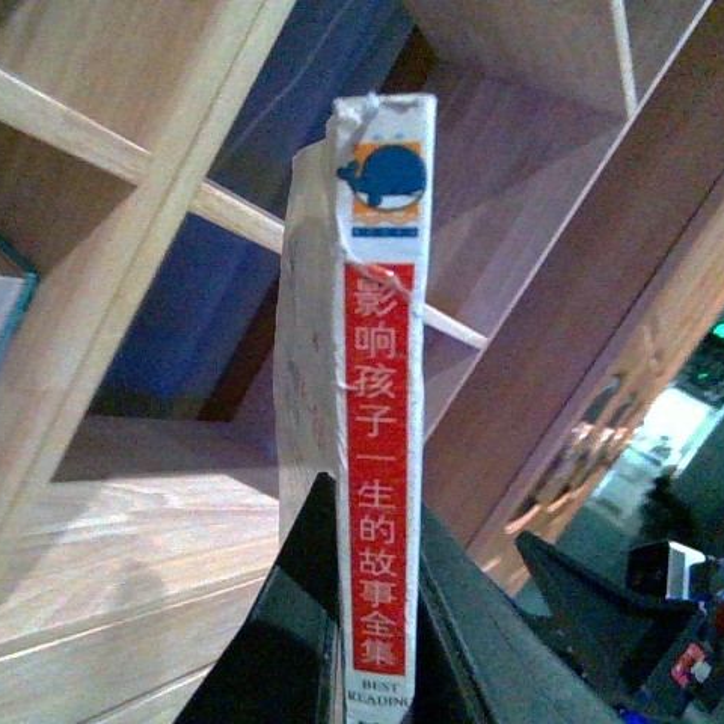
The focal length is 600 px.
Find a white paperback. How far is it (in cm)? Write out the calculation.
Pixel: (347, 377)
Edges: (340, 617), (360, 97)
Size in pixels = sqrt((360 - 340)**2 + (617 - 97)**2) = 520 px
Real size ~ 5.6 cm
Depth = focal length * real size / size in pixels = 600 * 5.6 / 520 = 6.5 cm
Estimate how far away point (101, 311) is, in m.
0.307
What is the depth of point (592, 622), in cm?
28.5
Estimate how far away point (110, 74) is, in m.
0.305
